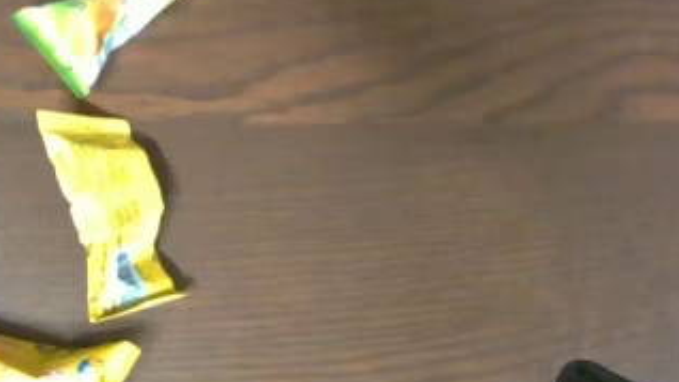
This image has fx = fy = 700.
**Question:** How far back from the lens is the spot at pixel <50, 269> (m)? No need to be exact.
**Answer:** About 0.35 meters.

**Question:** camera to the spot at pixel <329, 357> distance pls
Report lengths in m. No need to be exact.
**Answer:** About 0.39 meters.

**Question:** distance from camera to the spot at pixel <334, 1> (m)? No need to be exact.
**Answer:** About 0.42 meters.

